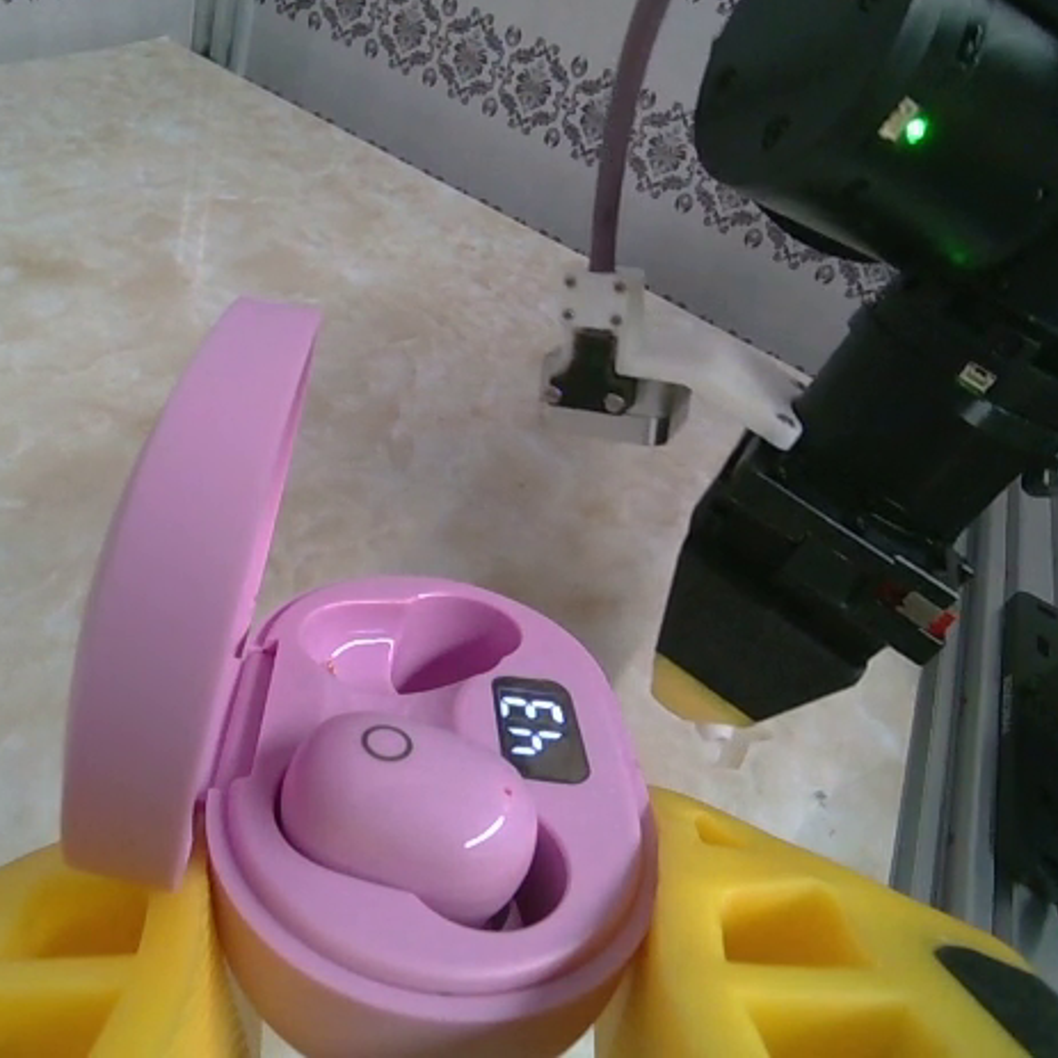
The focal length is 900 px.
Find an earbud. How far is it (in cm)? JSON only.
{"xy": [394, 819], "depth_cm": 6.9}
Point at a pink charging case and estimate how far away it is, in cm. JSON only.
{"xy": [394, 967], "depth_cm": 6.3}
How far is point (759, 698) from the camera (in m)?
0.260
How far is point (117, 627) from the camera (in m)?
0.063
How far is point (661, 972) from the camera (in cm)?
6.3
